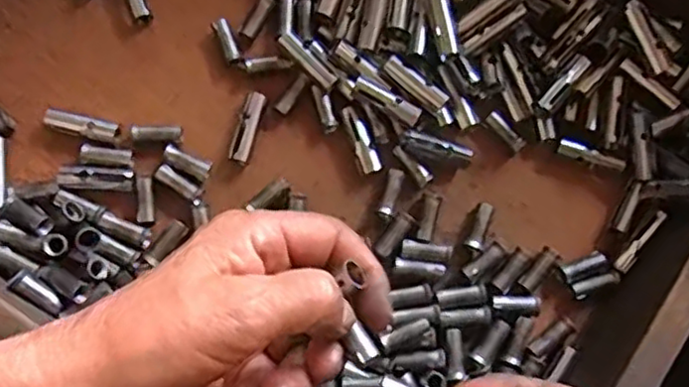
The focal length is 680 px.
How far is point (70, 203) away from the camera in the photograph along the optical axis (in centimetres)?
33.4

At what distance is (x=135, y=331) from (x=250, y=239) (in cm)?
5.5

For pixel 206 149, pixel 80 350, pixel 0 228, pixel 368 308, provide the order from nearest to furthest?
pixel 80 350, pixel 368 308, pixel 0 228, pixel 206 149

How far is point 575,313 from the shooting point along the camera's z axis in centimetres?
35.2

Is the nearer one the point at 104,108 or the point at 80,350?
the point at 80,350

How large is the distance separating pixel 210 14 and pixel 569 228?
0.737ft

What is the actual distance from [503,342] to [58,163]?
0.800ft

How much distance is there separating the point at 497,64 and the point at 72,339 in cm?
24.1

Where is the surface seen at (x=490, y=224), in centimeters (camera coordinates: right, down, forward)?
(7.7, 1.6, 35.5)

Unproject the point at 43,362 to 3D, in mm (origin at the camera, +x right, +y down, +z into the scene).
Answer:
(-100, 56, 223)

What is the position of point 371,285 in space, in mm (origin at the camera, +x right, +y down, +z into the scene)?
(11, 36, 267)

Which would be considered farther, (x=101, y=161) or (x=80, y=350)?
(x=101, y=161)

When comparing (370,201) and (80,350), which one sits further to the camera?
(370,201)

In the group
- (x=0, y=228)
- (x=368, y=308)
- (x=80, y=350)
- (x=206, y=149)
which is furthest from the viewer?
(x=206, y=149)

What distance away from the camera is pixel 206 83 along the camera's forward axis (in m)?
0.362

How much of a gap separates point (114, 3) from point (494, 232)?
240 mm

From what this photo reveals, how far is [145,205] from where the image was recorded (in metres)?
0.340

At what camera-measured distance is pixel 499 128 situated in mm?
359

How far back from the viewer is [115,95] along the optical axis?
14.22 inches

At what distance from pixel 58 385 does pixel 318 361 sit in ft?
0.300

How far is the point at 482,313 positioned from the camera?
33.9 centimetres

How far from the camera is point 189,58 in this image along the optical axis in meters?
0.365

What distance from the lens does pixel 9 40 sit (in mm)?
364
